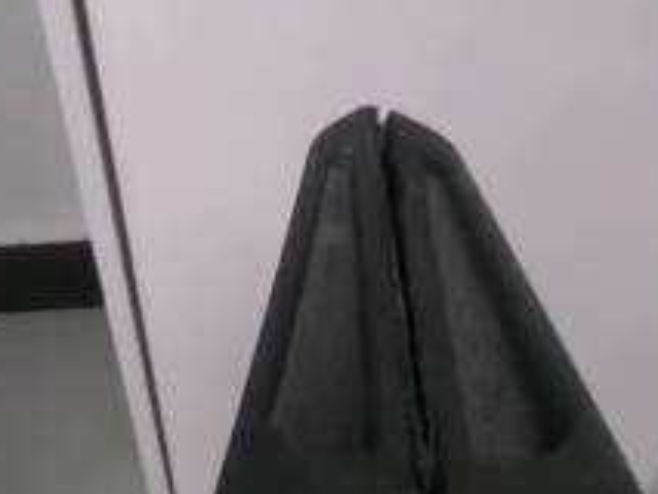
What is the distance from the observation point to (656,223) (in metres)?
0.353

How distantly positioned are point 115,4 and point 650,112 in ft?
0.547

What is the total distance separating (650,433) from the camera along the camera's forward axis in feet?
1.491

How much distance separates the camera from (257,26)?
0.925ft

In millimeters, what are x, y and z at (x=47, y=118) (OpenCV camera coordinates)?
(-175, -80, 615)

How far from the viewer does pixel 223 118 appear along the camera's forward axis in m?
0.306

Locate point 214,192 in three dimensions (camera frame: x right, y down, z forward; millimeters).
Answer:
(-38, -18, 328)

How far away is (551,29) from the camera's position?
28.9 cm

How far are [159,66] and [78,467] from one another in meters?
0.412

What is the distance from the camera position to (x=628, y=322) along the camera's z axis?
1.293 ft

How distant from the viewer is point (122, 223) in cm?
34.0

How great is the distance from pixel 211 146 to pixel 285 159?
0.078 ft

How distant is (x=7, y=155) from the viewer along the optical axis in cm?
63.4

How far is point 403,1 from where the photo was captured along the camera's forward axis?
0.915 feet

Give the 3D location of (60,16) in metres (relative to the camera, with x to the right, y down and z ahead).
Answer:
(-0.075, -0.064, 0.275)
